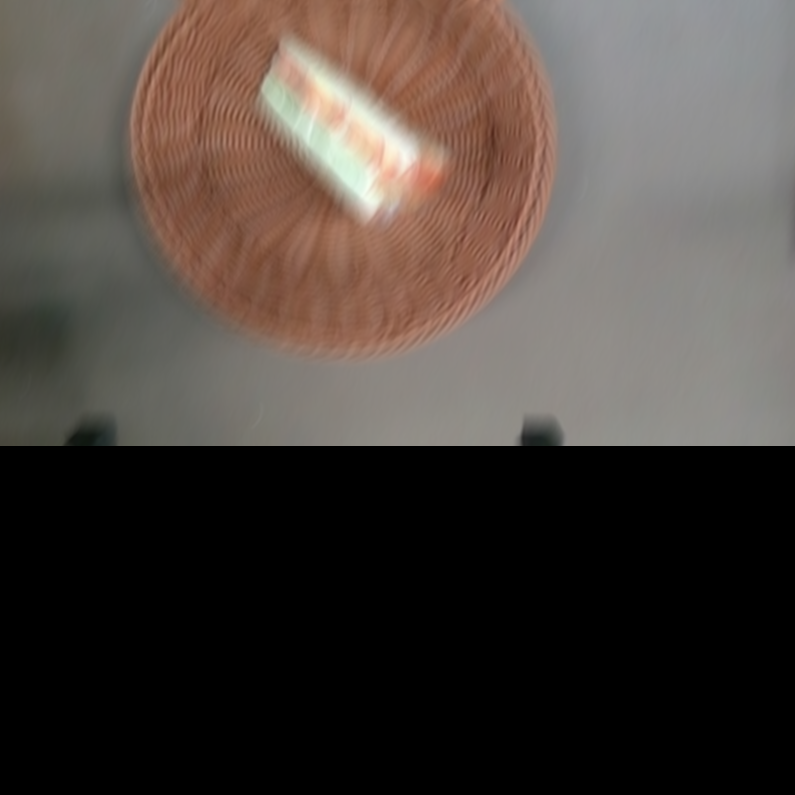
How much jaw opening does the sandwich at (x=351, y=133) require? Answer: 5.5 centimeters, roughly.
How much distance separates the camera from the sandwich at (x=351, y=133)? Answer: 42.0 centimeters from the camera.
